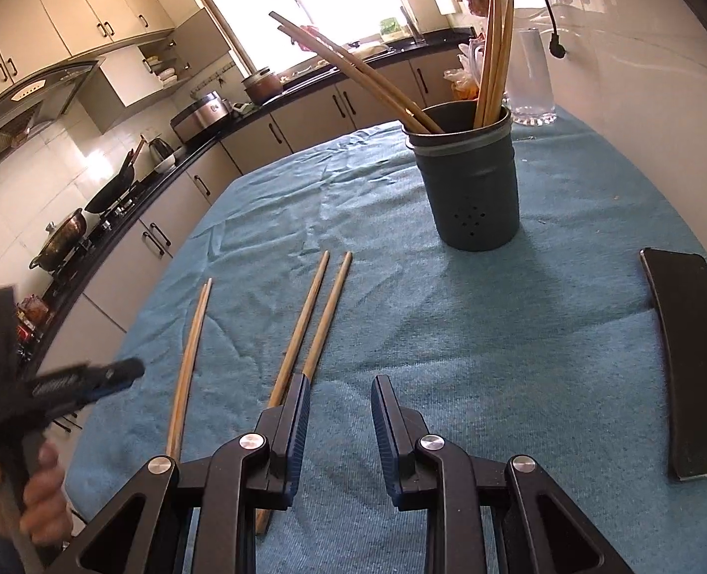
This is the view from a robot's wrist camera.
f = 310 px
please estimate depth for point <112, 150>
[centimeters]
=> 128.9 cm.
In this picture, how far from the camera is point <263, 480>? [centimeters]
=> 6.5 cm.
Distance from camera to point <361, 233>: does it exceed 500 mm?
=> No.
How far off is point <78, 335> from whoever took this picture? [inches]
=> 26.7 in.
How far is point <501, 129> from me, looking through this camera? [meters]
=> 0.161 m.
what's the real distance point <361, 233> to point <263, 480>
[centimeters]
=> 26.3 cm.
